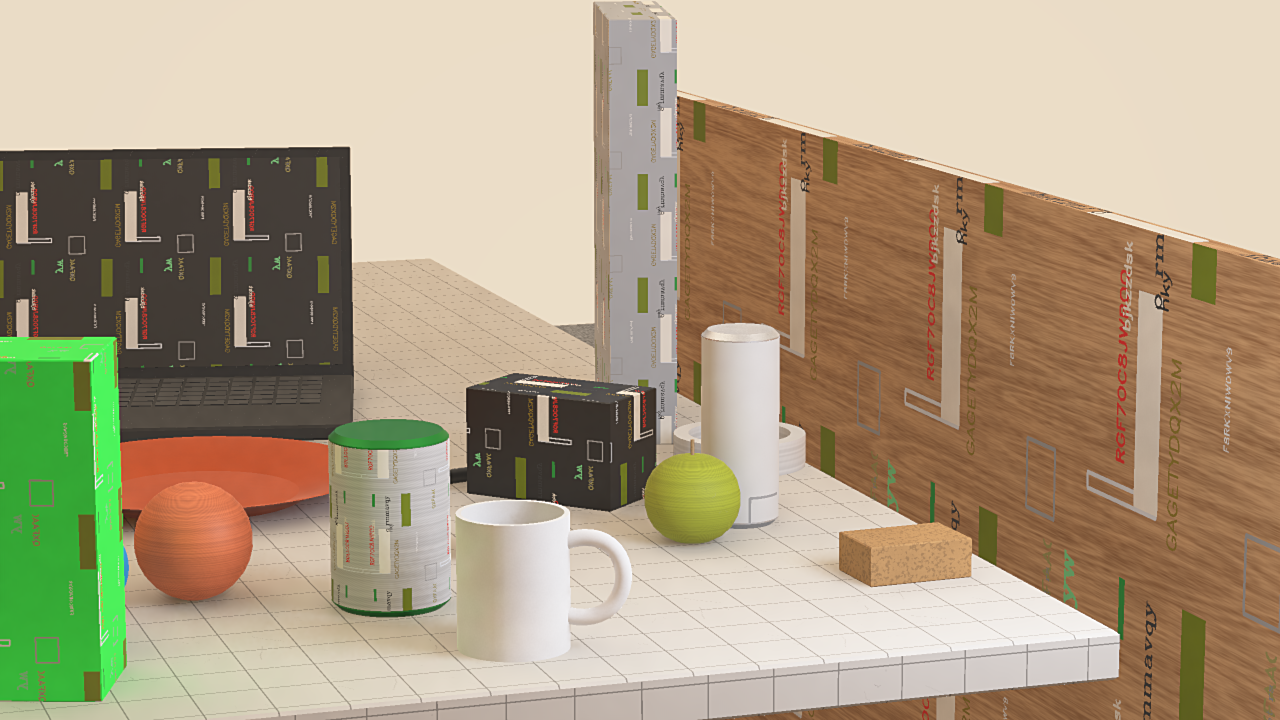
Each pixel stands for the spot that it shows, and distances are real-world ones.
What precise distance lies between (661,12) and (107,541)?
825mm

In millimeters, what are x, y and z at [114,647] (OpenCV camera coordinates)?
(-297, 162, 1817)

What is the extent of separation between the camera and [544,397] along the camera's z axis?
2.248m

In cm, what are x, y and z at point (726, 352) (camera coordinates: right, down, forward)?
(5.8, -0.5, 216.2)

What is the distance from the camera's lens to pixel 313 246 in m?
2.686

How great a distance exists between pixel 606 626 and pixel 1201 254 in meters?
0.616

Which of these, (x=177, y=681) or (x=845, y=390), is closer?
(x=177, y=681)

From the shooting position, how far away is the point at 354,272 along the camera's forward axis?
3298 millimetres

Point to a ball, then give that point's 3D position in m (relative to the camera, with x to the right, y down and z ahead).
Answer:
(193, 541), at (-0.272, 0.111, 1.963)

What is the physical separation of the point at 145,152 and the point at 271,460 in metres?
0.432

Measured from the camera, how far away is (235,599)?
6.574 ft

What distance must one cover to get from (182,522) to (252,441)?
0.425m

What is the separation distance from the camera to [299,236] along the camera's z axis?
8.812ft

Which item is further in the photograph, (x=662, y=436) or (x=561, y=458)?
(x=662, y=436)

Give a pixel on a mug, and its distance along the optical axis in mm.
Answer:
(524,580), 1854 mm

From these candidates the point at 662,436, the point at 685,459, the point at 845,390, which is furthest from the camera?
the point at 845,390

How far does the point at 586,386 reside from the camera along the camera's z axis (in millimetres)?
2281

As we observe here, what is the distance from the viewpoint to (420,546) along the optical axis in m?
1.955

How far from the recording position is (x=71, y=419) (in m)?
1.755
